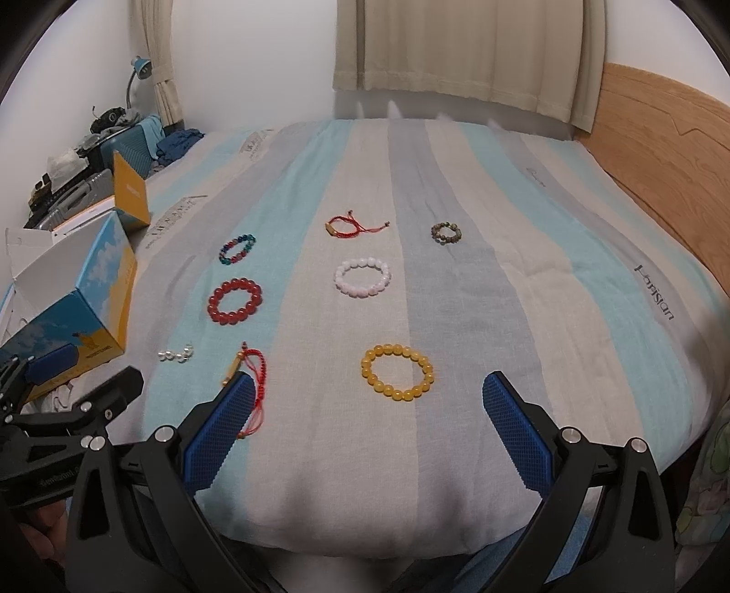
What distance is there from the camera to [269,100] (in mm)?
1004

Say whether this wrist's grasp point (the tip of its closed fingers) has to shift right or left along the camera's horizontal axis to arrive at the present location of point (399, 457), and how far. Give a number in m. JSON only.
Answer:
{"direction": "right", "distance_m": 0.022}

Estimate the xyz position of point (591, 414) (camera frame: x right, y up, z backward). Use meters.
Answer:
(0.236, -0.126, -0.213)

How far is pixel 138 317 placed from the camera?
0.986 feet

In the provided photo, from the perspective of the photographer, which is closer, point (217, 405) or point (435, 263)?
point (217, 405)

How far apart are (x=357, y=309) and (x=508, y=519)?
271 mm

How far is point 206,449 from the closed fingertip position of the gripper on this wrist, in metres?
0.083

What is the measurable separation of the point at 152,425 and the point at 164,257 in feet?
1.035

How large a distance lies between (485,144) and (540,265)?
742mm

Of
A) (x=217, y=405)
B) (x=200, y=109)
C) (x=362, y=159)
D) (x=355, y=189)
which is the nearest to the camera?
(x=217, y=405)

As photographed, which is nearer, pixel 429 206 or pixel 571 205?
pixel 429 206

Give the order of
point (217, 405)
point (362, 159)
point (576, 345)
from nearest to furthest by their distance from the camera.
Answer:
point (217, 405) < point (576, 345) < point (362, 159)

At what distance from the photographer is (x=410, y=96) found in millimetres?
1020

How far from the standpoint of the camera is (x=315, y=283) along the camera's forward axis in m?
0.352

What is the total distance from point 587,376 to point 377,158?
2.453 feet

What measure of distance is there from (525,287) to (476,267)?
0.077m

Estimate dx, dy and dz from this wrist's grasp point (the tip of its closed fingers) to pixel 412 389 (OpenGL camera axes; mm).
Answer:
(36, -50, -124)

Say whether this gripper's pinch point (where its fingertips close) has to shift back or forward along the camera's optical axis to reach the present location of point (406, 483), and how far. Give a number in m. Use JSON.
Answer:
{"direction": "forward", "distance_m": 0.062}

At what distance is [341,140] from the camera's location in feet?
2.896

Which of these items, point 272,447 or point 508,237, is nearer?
point 272,447

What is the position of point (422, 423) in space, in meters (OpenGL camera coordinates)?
(0.044, -0.113, -0.229)

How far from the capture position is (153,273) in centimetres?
36.6

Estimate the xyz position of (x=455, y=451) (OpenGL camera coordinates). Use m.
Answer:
(0.071, -0.133, -0.209)

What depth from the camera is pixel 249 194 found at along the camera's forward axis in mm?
583

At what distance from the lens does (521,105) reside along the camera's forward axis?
0.905 metres

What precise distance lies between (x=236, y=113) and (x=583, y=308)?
58.91 inches

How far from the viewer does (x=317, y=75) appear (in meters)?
0.941
